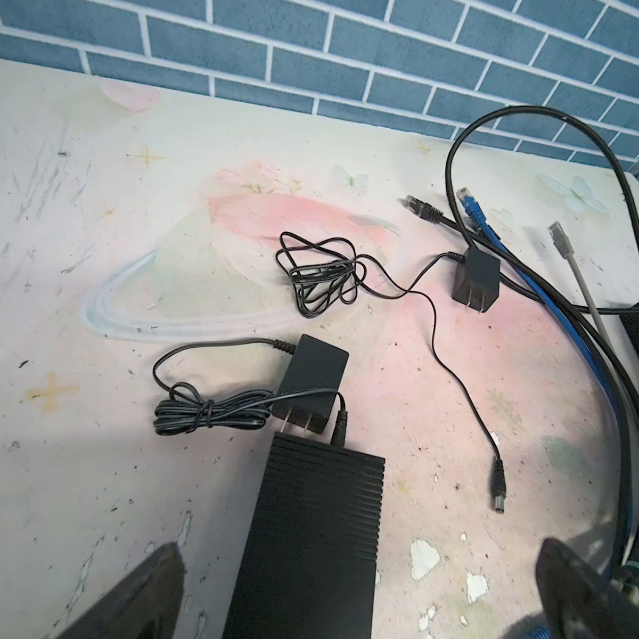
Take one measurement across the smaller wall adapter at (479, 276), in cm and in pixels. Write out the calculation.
Actual size ≈ 5.4 cm
Edges: (465, 305), (490, 255)
Apparent size = √((490 − 465)² + (305 − 255)²) = 56 px
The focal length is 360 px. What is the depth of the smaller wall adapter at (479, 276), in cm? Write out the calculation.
Depth = focal length × actual size ÷ apparent size = 360 × 5.4 ÷ 56 = 34.7 cm
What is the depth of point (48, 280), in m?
0.237
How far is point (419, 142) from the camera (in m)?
0.483
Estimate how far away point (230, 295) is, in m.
0.271
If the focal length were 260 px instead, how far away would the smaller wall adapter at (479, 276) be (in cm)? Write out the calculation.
Depth = focal length × actual size ÷ apparent size = 260 × 5.4 ÷ 56 = 25.1 cm
